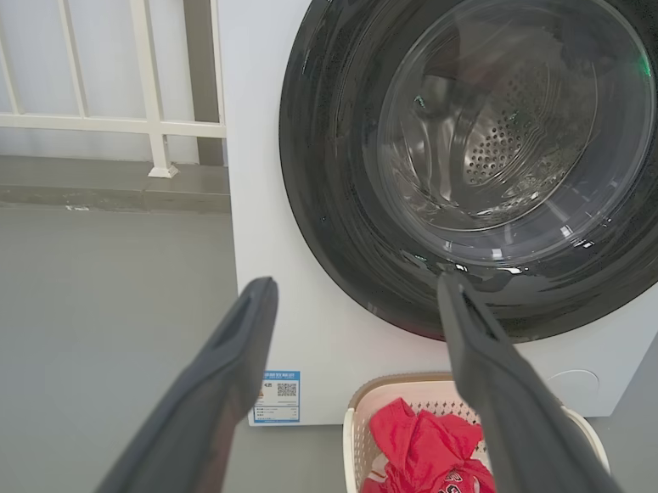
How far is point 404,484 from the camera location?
0.490 metres

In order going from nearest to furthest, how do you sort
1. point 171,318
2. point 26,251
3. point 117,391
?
point 117,391 < point 171,318 < point 26,251

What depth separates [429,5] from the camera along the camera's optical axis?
0.332 meters

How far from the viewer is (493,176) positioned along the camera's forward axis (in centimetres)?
46.8

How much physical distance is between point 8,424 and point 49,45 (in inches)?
37.64

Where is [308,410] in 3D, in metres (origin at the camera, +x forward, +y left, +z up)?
(0.609, 0.028, -0.227)

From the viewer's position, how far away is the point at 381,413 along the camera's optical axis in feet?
1.830

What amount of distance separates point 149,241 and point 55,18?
0.630 m

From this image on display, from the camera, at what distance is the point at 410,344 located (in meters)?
0.548

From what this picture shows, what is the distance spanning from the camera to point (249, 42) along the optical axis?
1.147ft

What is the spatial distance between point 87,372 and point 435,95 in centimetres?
69.0

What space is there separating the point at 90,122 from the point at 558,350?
1279mm

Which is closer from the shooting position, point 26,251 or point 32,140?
point 26,251

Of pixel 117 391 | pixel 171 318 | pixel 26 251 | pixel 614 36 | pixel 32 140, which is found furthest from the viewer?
pixel 32 140

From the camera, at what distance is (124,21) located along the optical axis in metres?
1.083

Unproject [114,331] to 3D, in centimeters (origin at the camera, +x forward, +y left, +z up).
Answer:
(81.3, 39.0, -15.3)

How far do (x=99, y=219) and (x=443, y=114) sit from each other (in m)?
1.039

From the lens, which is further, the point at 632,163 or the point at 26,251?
the point at 26,251

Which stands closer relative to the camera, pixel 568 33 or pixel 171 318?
pixel 568 33

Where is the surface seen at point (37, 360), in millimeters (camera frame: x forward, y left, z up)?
(750, 484, -188)

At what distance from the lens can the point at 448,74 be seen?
0.399m

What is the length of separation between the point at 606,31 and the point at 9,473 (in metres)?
0.862

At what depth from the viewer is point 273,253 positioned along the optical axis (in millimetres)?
467
